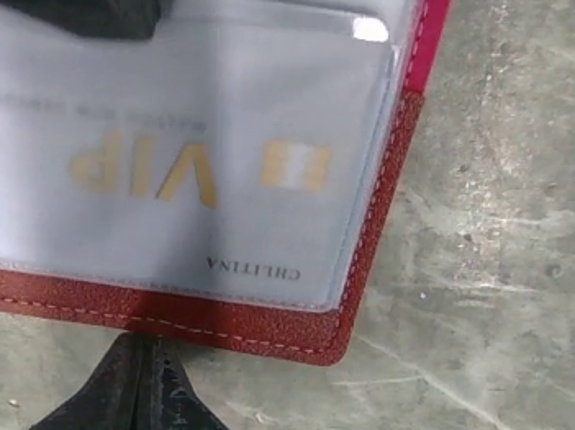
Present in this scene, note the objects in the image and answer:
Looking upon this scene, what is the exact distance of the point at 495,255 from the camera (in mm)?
142

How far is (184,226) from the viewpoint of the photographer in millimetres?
131

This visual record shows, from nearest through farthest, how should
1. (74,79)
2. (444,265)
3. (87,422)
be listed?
(87,422) → (74,79) → (444,265)

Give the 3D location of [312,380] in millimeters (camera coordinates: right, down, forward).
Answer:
(5, 36, 152)

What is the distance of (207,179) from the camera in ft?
0.420

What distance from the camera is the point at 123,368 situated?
0.376ft

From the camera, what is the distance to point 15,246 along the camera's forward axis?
0.429 ft

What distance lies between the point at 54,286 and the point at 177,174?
0.035 metres

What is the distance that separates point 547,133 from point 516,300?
0.110 feet

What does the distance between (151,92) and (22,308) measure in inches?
2.08

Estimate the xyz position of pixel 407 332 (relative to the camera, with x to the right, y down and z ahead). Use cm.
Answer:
(2.4, 2.4, 14.8)

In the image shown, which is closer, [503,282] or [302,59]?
[302,59]

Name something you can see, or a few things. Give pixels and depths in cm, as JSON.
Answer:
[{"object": "silver-white card", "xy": [125, 172], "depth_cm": 12.6}]

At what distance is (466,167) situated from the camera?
0.135 metres

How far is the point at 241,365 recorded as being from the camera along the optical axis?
150 millimetres

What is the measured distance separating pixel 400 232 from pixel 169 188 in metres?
0.045

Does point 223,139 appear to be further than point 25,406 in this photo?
No

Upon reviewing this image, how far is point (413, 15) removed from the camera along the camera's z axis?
122 mm
